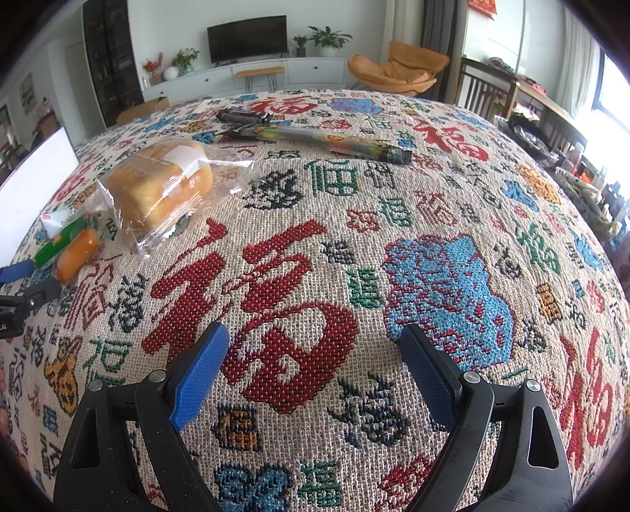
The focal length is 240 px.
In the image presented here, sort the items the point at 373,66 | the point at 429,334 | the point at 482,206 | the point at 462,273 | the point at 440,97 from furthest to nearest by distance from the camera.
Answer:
the point at 440,97, the point at 373,66, the point at 482,206, the point at 462,273, the point at 429,334

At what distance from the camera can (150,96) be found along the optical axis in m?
1.883

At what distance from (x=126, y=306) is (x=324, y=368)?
0.123 m

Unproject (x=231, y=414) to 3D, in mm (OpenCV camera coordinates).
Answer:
(-35, 67, 86)

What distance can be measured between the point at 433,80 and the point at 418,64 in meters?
0.435

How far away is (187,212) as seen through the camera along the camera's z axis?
0.480 feet

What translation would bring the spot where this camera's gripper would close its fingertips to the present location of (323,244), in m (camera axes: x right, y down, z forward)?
(0.006, -0.046, 0.015)

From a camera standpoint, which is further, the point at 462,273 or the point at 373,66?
the point at 373,66

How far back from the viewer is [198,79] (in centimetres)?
185.7

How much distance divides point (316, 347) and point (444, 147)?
0.273 metres

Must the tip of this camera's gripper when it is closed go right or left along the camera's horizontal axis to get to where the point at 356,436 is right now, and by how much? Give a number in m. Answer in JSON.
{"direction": "right", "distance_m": 0.018}

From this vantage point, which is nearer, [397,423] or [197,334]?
[397,423]

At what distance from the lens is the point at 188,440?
0.076 m

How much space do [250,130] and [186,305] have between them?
0.194 metres

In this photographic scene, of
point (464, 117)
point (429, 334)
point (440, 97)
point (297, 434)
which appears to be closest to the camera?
point (297, 434)

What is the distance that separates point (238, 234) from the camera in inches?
5.93

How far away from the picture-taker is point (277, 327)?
0.114m

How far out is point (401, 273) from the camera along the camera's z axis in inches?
5.17

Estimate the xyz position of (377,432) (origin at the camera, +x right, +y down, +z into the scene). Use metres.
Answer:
(0.028, 0.073, 0.082)

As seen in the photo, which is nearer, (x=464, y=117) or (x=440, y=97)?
(x=464, y=117)

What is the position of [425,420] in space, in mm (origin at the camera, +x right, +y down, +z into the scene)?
(51, 71, 82)

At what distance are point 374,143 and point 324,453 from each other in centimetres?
23.8

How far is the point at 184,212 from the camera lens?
0.145 meters

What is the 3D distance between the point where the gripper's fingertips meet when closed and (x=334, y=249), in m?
0.046

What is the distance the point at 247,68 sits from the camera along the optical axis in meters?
1.830

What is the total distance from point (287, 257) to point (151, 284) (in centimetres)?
8.8

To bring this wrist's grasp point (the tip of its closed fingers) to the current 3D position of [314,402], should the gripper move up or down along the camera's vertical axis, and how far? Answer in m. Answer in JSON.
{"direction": "down", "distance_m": 0.024}
